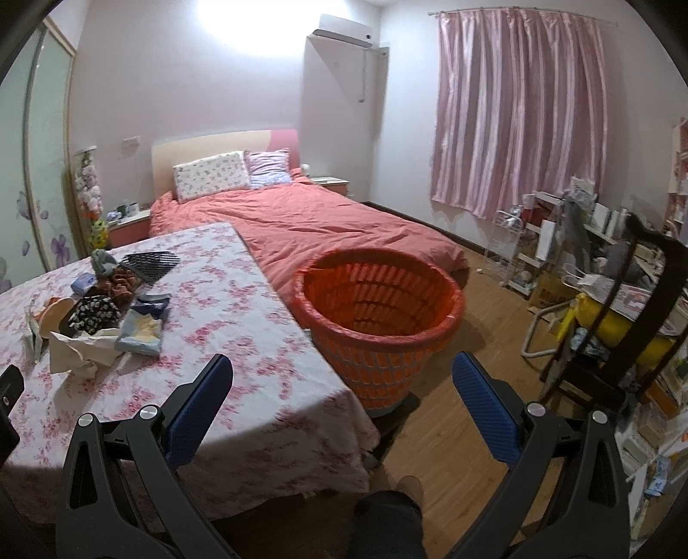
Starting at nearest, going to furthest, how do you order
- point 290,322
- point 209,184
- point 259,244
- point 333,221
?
point 290,322
point 259,244
point 333,221
point 209,184

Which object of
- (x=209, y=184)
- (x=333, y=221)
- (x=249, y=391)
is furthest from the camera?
(x=209, y=184)

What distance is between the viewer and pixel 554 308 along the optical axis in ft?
4.58

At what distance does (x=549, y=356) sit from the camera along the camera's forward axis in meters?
1.17

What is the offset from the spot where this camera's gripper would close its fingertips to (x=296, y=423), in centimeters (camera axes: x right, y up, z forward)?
(-4.4, -9.5, 8.8)

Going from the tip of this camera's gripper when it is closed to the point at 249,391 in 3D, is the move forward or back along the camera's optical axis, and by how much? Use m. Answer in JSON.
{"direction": "forward", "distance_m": 0.096}

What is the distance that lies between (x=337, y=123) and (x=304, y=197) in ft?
4.69

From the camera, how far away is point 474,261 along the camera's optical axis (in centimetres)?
225.2

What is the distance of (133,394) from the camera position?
191 mm

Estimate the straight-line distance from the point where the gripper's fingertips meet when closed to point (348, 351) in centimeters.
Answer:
21.7

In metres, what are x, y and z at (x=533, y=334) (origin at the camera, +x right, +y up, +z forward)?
(1.199, -0.346, 1.343)

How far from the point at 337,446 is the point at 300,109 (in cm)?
294.3

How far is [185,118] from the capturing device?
5.781ft

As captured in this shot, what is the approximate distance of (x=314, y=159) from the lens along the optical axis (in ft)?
9.05

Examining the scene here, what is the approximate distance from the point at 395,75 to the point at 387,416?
11.267 ft

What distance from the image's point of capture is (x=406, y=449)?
0.81 metres

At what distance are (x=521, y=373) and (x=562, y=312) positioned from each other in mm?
671

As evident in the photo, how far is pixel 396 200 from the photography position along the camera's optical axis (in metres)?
3.12

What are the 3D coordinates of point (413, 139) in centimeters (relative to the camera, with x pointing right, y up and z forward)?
(79.0, 159.0, 265.8)

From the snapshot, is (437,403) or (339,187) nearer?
(437,403)

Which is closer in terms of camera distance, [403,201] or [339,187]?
[339,187]

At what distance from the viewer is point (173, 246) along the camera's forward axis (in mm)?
512

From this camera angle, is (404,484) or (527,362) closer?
(404,484)

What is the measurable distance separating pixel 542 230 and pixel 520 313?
597 millimetres

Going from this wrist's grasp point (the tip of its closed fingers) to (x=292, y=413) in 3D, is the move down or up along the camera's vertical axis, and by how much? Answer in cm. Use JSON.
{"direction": "down", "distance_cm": 8.3}

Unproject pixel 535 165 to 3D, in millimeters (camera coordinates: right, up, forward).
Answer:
(1576, 943, 1618)

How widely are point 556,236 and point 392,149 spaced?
7.210 ft
